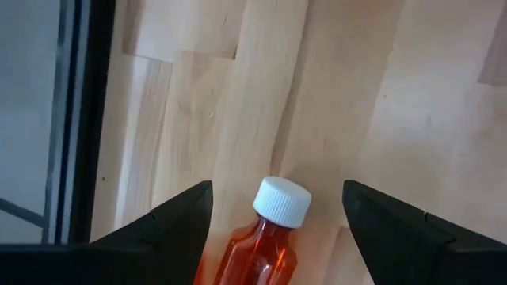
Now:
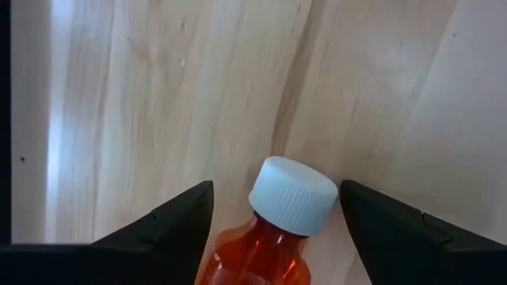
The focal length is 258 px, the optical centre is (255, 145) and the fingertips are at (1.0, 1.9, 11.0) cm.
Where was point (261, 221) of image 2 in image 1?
[261, 218]
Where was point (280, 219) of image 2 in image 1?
[273, 217]
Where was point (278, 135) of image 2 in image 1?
[274, 163]
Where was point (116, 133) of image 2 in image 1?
[166, 165]
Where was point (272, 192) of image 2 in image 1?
[268, 199]
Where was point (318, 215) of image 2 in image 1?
[300, 213]
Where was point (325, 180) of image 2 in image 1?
[303, 189]
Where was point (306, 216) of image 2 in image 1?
[290, 214]
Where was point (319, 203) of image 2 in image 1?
[299, 206]
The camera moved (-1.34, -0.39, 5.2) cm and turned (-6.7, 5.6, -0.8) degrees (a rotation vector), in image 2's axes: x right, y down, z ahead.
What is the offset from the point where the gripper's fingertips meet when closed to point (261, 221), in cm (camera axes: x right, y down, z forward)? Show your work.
In image 1: (261, 218)
Lens distortion: small
Without the rotation = (261, 218) rotated by (6.7, -5.6, 0.8) degrees = (235, 186)
Disparity in y = 186 - 221 = -35 px
Pixels from centre = 186 - 145 = 41 px
Depth = (focal length * move down - pixels from centre * move ahead) / disparity = (258 * (-0.39) - 41 * 5.2) / (-35) = (-100.62 - 213.2) / (-35) = -313.82 / (-35) = 9.0 cm
Right of the camera = (x - centre x) * depth / focal length = (261 - 255) * 9.0 / 258 = 0.2 cm
Down from the camera = (y - centre y) * depth / focal length = (221 - 145) * 9.0 / 258 = 2.7 cm
From the fingertips = (right, down, depth) - fingertips = (0.2, 2.7, 9.0) - (1.0, 1.9, 11.0) = (-0.8, 0.8, -2.0) cm
Would closing now pinch that exact spot? yes
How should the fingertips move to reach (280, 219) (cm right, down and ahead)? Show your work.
In image 1: (273, 217)
Lens distortion: small
Without the rotation = (273, 217) rotated by (6.7, -5.6, 0.8) degrees = (247, 185)
Disparity in y = 185 - 219 = -34 px
Pixels from centre = 185 - 145 = 40 px
Depth = (focal length * move down - pixels from centre * move ahead) / disparity = (258 * (-0.39) - 40 * 5.2) / (-34) = (-100.62 - 208) / (-34) = -308.62 / (-34) = 9.1 cm
Right of the camera = (x - centre x) * depth / focal length = (280 - 255) * 9.1 / 258 = 0.9 cm
Down from the camera = (y - centre y) * depth / focal length = (219 - 145) * 9.1 / 258 = 2.6 cm
From the fingertips = (right, down, depth) - fingertips = (0.9, 2.6, 9.1) - (1.0, 1.9, 11.0) = (-0.1, 0.7, -1.9) cm
Would closing now pinch that exact spot? yes
